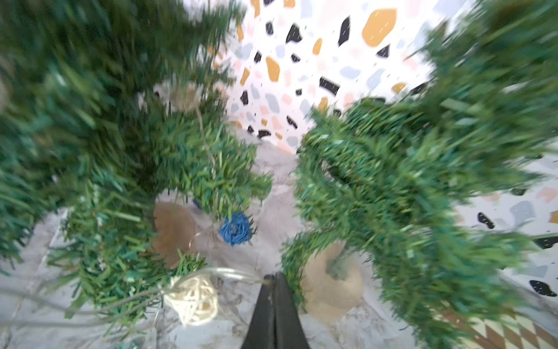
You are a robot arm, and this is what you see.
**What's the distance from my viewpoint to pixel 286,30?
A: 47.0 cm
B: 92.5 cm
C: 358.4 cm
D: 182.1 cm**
A

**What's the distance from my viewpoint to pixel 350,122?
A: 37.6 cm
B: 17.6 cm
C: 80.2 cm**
B

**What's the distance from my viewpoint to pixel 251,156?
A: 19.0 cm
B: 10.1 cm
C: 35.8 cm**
A

